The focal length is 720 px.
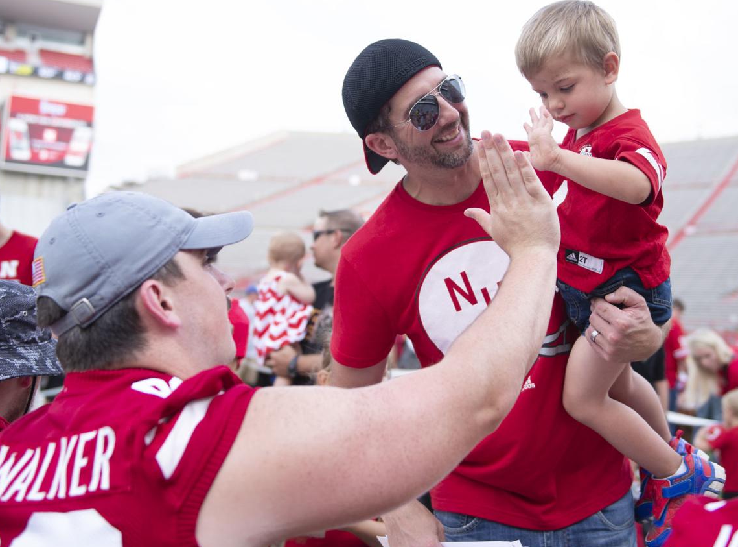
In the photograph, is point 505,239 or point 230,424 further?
point 505,239

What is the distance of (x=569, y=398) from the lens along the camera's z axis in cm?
219

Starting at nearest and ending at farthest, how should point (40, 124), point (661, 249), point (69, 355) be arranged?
point (69, 355), point (661, 249), point (40, 124)

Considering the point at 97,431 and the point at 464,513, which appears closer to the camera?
the point at 97,431

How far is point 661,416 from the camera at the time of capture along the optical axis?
2541mm

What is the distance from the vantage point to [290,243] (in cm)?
542

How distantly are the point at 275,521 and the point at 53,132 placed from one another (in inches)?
1005

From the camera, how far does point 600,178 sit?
1968 mm

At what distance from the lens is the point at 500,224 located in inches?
62.3

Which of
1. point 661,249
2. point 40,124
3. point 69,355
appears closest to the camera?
point 69,355

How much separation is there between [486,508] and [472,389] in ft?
4.04

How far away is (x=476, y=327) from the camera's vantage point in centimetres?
136

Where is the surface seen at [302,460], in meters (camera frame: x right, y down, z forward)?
(-0.11, 0.30, 1.16)

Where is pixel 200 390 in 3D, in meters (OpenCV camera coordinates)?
(-0.29, 0.20, 1.24)

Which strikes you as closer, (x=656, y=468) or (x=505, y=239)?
(x=505, y=239)

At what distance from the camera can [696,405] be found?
28.0 ft

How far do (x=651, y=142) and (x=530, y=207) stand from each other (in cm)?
82

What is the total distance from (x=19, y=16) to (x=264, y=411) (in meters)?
31.0

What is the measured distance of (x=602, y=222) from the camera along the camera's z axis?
2128mm

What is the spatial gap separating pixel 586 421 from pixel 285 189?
27805mm

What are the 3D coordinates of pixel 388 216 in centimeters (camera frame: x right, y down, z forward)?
(6, -19, 236)

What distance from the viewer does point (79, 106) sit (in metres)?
24.7

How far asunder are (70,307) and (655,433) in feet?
5.93
